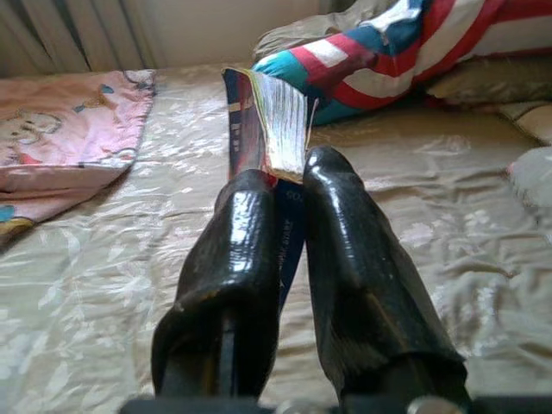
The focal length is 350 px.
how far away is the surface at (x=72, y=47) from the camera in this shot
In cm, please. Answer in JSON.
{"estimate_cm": 124.7}

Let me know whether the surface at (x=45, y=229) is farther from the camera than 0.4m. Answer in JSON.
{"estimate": true}

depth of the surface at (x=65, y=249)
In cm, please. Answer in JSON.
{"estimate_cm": 62.1}

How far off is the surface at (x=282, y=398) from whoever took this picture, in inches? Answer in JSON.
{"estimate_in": 16.3}

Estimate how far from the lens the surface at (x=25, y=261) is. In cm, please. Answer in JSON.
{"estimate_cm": 60.1}

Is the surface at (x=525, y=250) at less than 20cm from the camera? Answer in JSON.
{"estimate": false}

